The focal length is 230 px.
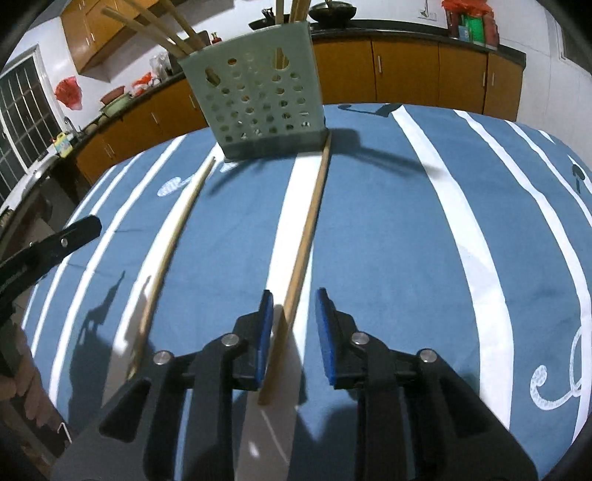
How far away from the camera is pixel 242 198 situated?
0.211 m

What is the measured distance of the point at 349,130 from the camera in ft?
0.854

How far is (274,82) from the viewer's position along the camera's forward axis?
0.181 meters

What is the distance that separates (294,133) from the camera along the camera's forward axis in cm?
22.8

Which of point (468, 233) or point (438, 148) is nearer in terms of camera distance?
point (468, 233)

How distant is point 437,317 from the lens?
108mm

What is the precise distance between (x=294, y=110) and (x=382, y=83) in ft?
4.195

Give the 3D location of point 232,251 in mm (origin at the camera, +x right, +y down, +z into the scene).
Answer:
(-48, 8, 172)

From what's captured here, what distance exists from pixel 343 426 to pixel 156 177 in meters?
0.377

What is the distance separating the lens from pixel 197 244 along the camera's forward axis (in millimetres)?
186

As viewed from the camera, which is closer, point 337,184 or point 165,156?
point 337,184

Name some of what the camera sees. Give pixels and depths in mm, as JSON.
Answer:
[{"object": "pale green perforated holder", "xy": [259, 100], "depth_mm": 198}]

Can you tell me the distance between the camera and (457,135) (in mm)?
225

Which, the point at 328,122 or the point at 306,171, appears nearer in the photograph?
the point at 306,171

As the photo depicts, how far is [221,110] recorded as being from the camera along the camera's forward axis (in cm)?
20.8

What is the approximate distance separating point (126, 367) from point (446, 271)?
246mm

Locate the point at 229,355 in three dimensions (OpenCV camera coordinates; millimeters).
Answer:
(-23, 41, 72)

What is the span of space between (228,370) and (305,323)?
0.067 meters
